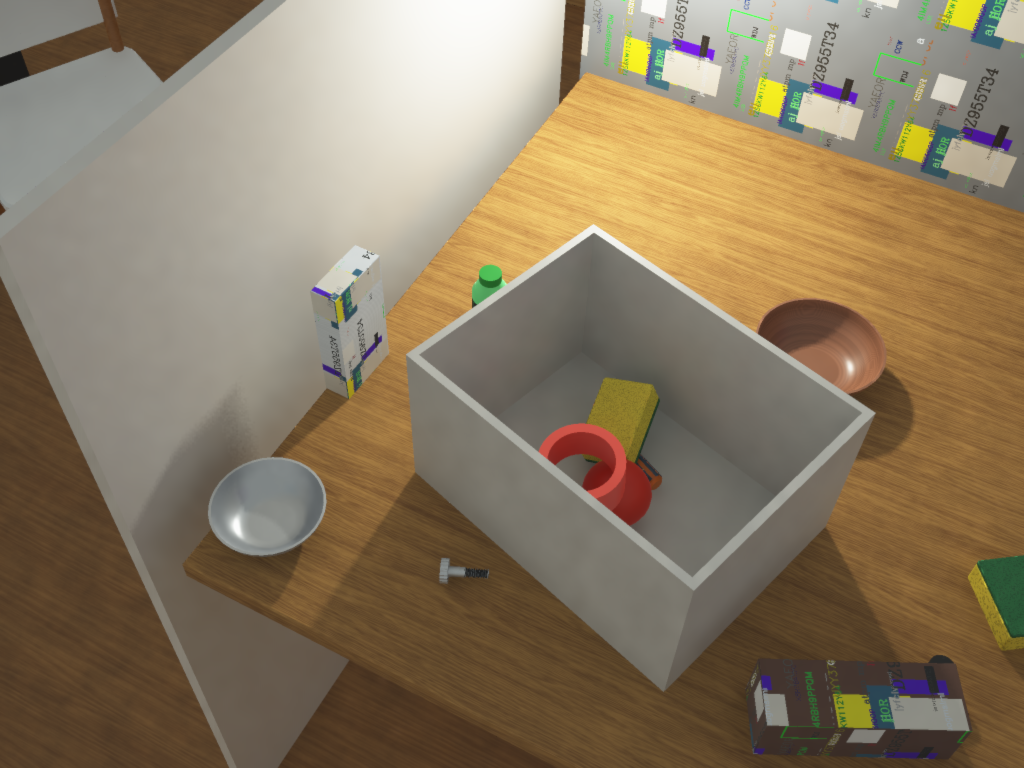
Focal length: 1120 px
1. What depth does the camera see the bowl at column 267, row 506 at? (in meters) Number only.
1.33
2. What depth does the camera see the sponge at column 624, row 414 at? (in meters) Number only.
1.35
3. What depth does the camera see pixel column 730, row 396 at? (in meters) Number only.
1.32
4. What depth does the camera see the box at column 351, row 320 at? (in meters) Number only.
1.36
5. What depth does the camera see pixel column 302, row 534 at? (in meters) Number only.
1.30
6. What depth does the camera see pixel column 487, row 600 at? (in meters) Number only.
1.27
